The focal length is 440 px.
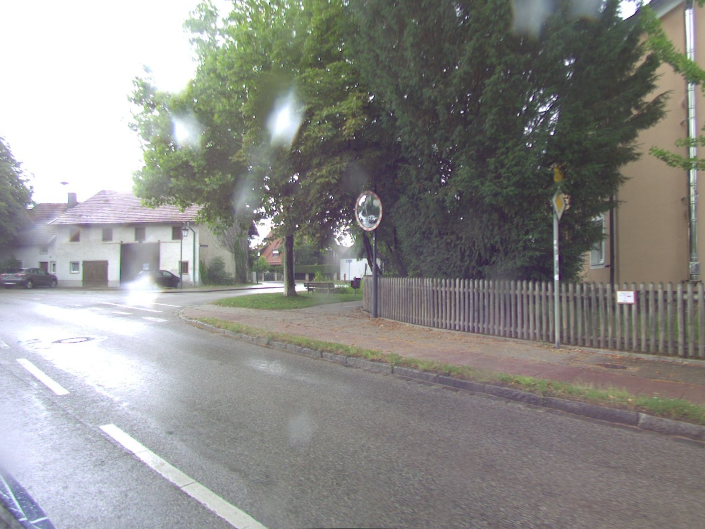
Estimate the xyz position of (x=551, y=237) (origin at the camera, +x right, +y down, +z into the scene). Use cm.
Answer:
(338, -44, 748)

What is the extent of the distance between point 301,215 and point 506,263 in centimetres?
695

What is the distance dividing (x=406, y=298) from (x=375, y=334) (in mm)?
1446

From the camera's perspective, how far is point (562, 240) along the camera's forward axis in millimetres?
7932

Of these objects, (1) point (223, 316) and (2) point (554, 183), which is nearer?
(2) point (554, 183)

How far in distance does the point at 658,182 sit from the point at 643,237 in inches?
55.3

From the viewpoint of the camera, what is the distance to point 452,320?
9724 mm

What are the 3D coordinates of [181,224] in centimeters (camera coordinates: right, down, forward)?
(-1354, -309, 3476)

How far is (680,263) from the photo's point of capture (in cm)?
1111

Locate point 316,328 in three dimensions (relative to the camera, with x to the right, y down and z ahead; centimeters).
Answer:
(-81, 140, 993)

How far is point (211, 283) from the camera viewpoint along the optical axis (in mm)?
37140

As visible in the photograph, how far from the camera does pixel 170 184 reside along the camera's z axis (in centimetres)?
1492

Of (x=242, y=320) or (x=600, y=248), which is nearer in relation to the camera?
(x=600, y=248)

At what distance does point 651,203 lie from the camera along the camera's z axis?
446 inches

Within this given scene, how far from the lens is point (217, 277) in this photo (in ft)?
121

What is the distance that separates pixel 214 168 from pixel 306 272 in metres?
42.4

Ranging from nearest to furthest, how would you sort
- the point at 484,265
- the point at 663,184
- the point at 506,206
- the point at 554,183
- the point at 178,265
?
the point at 554,183
the point at 506,206
the point at 484,265
the point at 663,184
the point at 178,265

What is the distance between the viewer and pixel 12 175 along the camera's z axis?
1394 inches

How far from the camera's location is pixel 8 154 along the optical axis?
1452 inches

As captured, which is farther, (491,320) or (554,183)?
(491,320)

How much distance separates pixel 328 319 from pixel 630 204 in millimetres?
8347

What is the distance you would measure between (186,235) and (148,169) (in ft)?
56.7

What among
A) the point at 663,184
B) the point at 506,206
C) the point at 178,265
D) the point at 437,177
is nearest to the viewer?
the point at 506,206
